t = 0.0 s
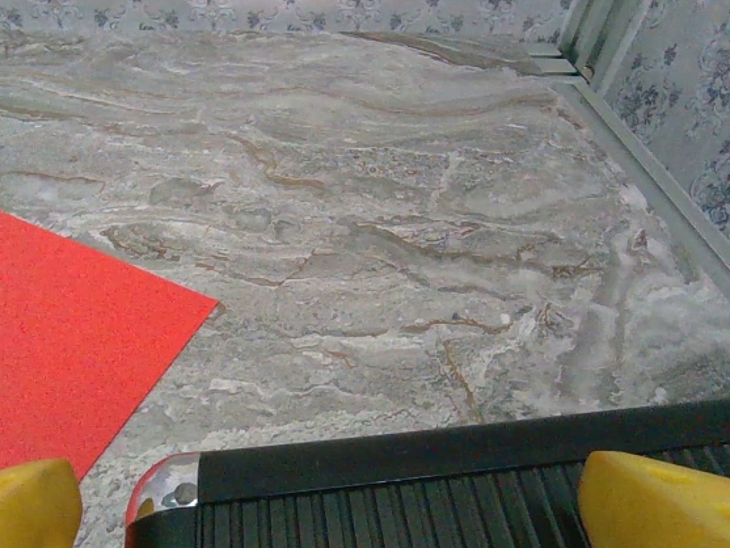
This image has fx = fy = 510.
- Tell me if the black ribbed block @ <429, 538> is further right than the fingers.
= Yes
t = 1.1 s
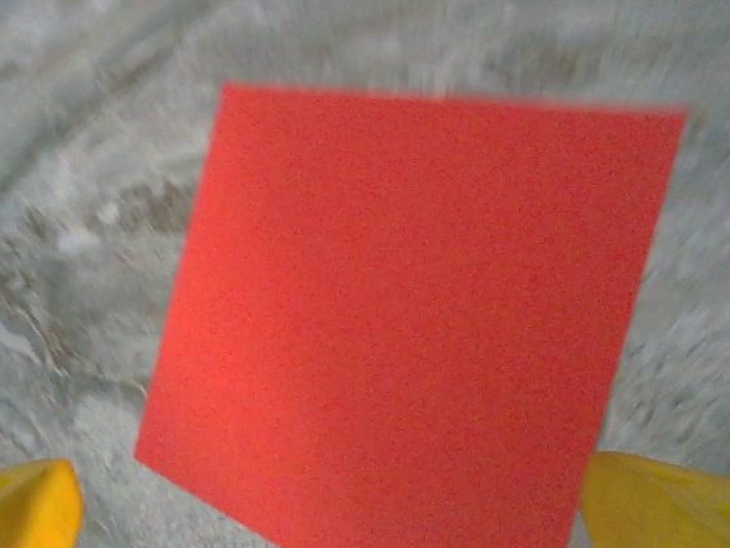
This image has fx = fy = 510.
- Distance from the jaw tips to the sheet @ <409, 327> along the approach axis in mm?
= 103
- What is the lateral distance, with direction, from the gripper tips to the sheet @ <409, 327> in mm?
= right by 32
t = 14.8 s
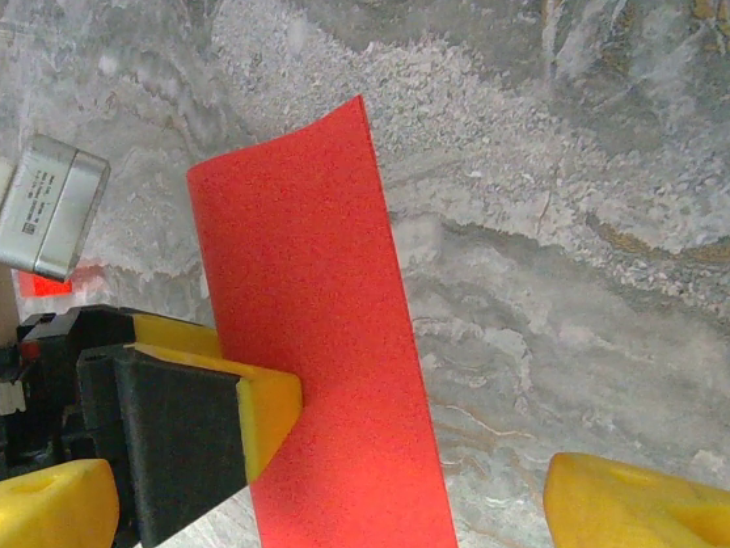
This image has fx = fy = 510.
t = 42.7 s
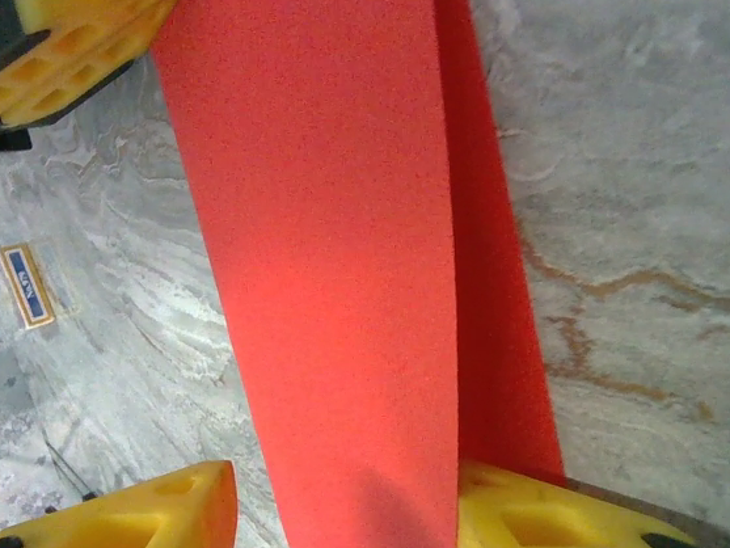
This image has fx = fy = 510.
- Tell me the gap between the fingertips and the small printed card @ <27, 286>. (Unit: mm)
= 340
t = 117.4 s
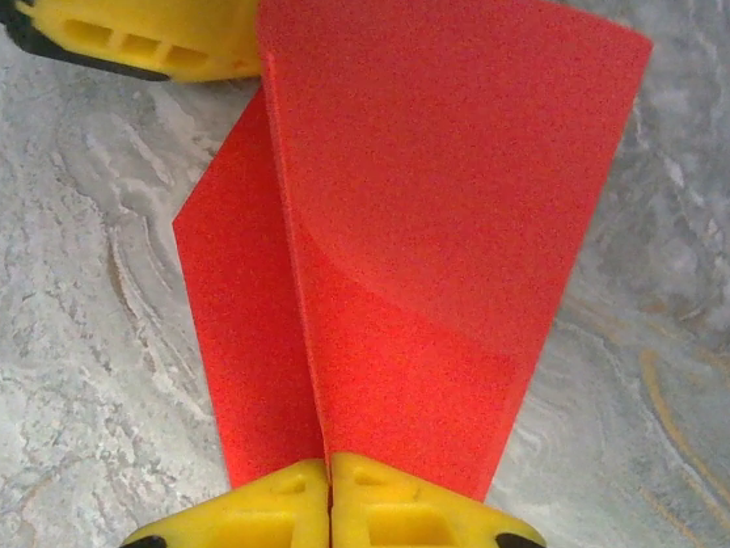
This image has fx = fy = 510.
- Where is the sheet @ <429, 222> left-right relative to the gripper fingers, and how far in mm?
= right by 25
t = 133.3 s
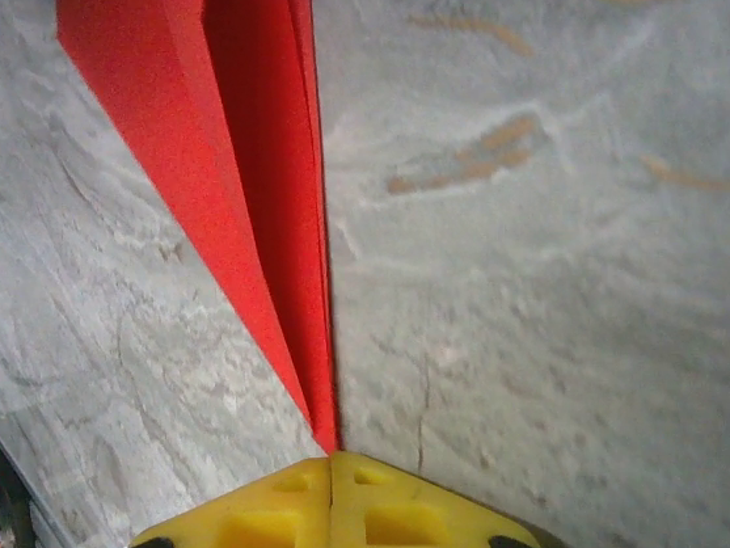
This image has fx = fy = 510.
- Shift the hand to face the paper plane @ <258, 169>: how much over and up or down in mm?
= left by 13 and up by 51
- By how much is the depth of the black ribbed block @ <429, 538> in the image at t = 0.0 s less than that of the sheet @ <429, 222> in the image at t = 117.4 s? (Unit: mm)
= 31
